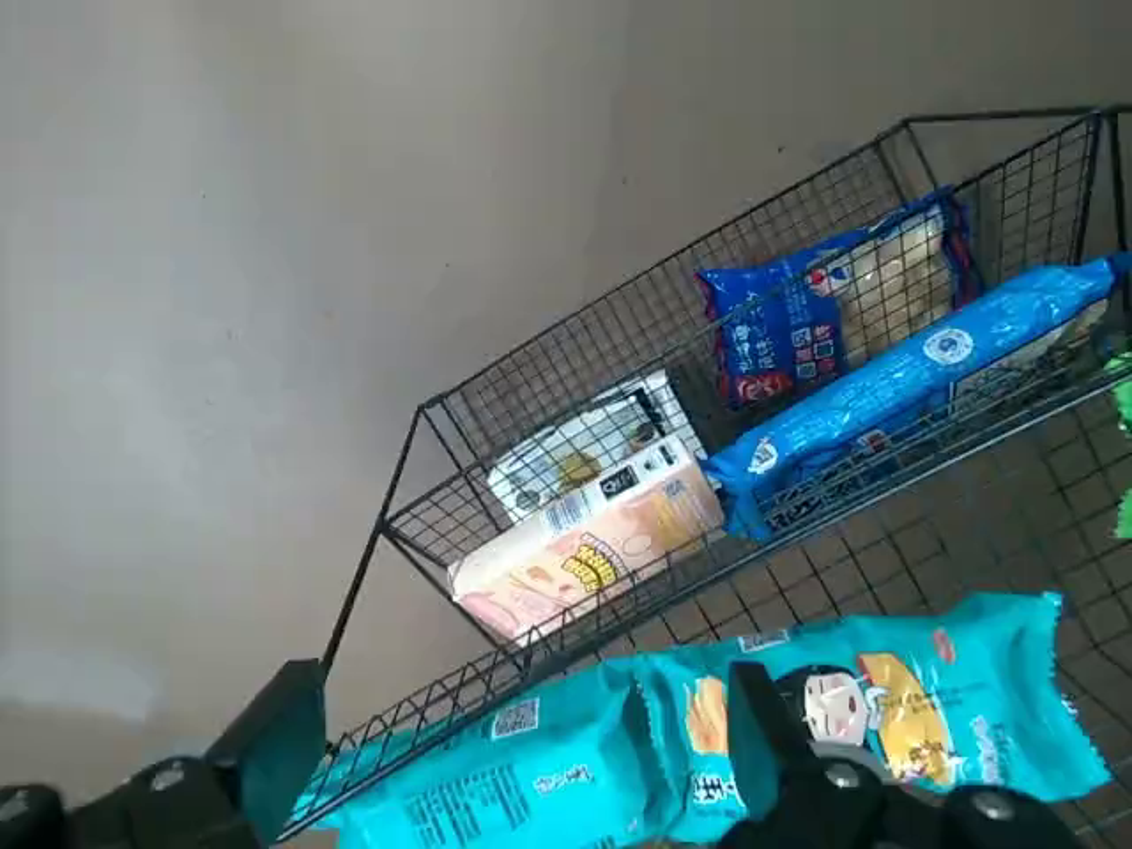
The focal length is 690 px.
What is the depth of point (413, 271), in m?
0.561
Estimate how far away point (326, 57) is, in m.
0.537
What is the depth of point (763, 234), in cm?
53.4
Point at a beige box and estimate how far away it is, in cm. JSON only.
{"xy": [650, 504], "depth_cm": 37.6}
